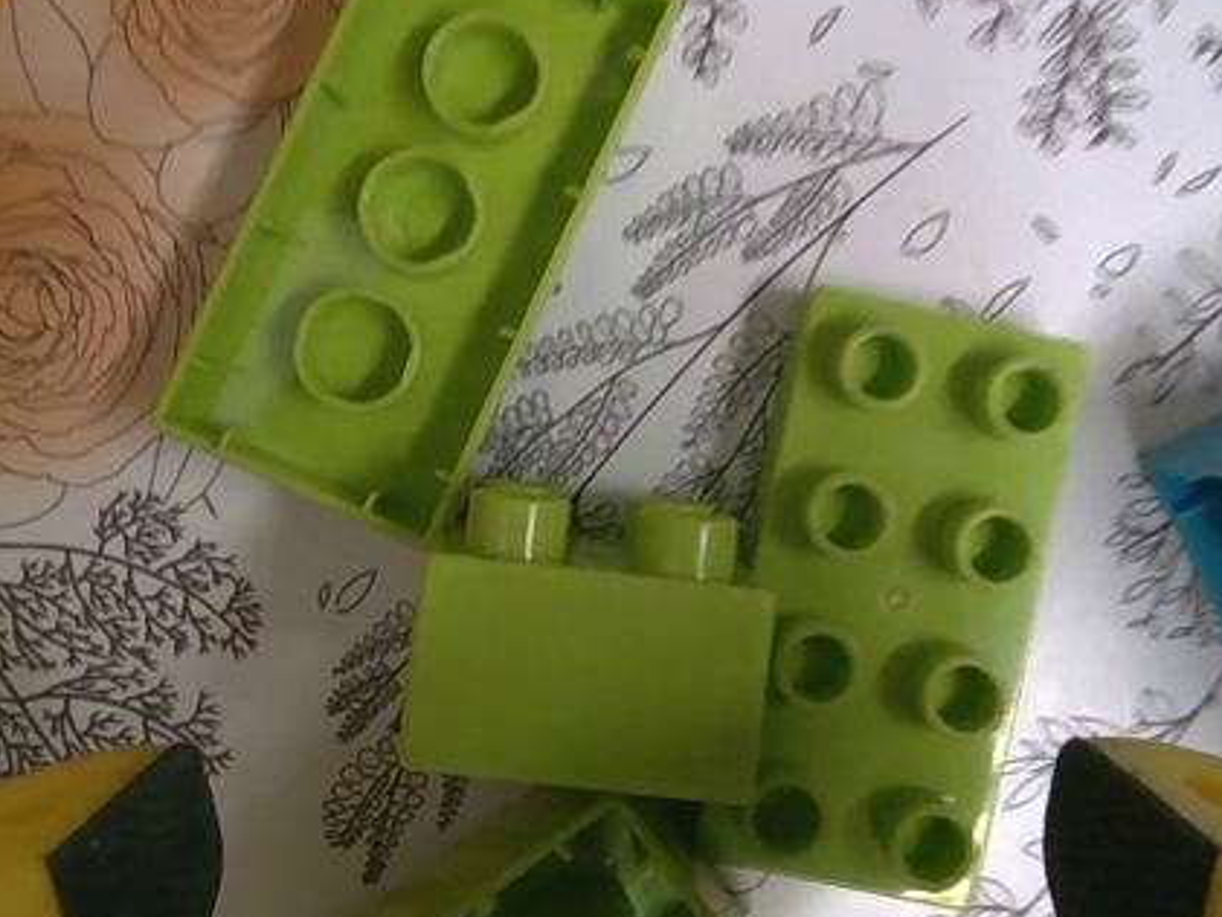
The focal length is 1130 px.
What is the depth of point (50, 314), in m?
0.128
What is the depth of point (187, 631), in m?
0.128
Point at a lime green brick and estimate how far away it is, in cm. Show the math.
Position in the image: (375, 300)
Edge pixels: (282, 148), (555, 271)
Span in pixels = sqrt((555 - 282)**2 + (271 - 148)**2) = 299 px
True span ~ 3.1 cm
Distance from the camera = focal length * true span / span in pixels = 1130 * 3.1 / 299 = 11.7 cm
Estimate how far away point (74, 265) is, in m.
0.128
